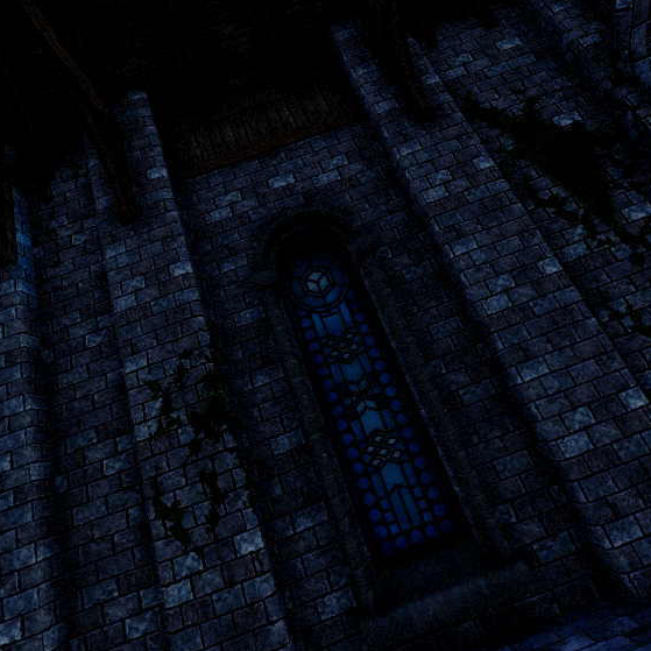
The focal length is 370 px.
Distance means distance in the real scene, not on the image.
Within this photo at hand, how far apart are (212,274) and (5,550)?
11.3ft

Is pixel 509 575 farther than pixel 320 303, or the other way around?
pixel 320 303

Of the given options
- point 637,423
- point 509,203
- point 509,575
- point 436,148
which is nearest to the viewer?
point 509,575

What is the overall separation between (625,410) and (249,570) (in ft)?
12.4

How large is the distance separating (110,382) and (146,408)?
768 millimetres

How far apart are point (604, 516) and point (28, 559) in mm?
5278

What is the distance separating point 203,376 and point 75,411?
1639 millimetres

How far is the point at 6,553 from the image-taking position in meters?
3.50

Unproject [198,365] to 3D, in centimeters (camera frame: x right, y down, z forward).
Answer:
(-137, 42, 396)

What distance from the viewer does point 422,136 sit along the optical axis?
185 inches

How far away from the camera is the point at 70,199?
5.07 metres

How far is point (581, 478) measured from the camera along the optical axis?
3472 millimetres

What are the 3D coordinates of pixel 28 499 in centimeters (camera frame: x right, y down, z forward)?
(-296, 173, 364)

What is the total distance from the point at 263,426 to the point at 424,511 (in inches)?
77.2

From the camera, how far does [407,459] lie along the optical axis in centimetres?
427

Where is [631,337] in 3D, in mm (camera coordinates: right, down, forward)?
(3268, 120, 4115)

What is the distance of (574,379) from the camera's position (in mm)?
3732

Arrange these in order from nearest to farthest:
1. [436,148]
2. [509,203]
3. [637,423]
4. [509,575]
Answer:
1. [509,575]
2. [637,423]
3. [509,203]
4. [436,148]

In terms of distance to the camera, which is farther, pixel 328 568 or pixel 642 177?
pixel 642 177

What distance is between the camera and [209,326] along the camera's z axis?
167 inches

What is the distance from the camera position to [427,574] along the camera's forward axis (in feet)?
11.8

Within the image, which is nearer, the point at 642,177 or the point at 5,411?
the point at 5,411

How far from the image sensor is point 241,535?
11.3ft
